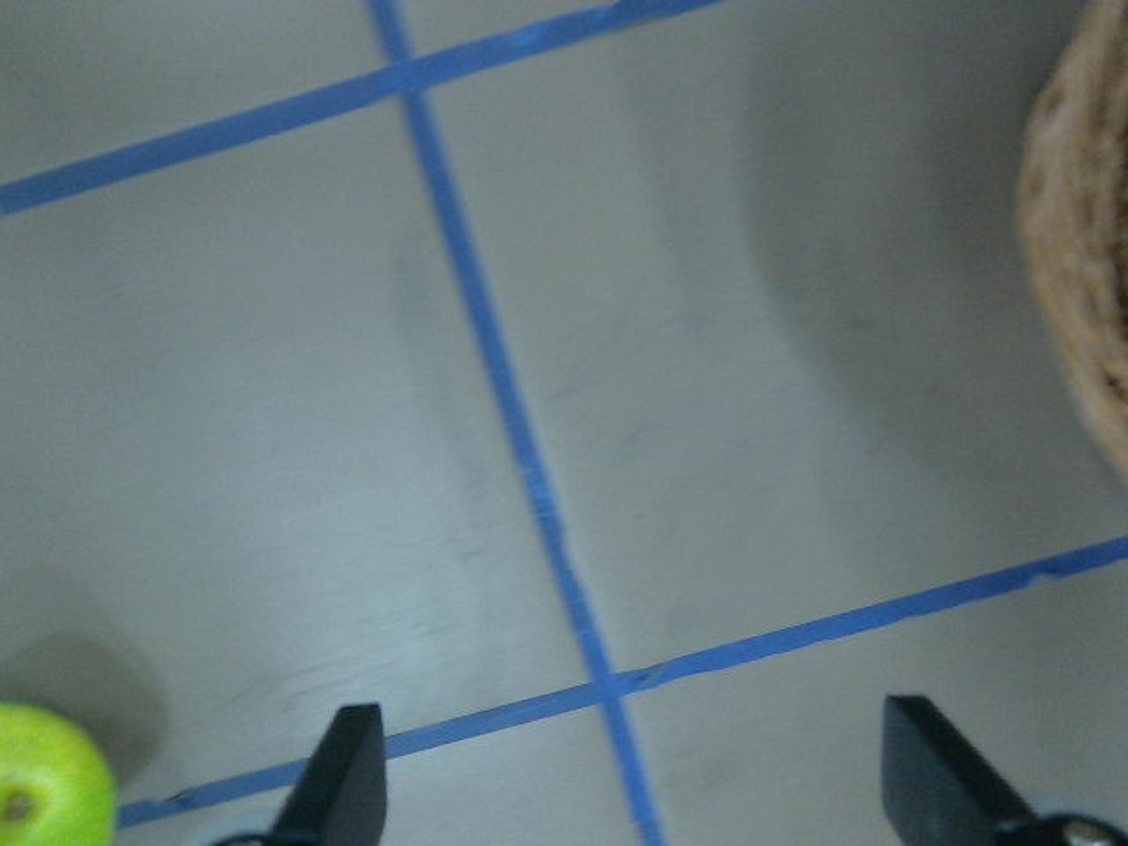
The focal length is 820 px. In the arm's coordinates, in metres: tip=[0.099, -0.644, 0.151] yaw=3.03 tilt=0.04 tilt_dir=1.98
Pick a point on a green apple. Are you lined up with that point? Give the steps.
Green apple: at (57, 783)
Spot straight below the gripper: (592, 519)
Gap right in the picture ≈ -0.193 m
Gap up in the picture ≈ -0.083 m
Picture right, in the arm's axes = (cos(yaw), sin(yaw)) = (cos(3.03), sin(3.03)) = (-0.994, 0.111)
Picture up, in the arm's axes = (-sin(yaw), cos(yaw)) = (-0.111, -0.994)
Move = gap right × picture right + gap up × picture up = -0.193 × (-0.994, 0.111) + (-0.083) × (-0.111, -0.994) = (0.201, 0.061) m
Goal = tip + move = (0.099, -0.644) + (0.201, 0.061) = (0.300, -0.583) m
Length of the move = √(0.201² + 0.061²) = 0.210 m
Lined up (within 0.02 m)? 0.210 ≥ 0.02, so no
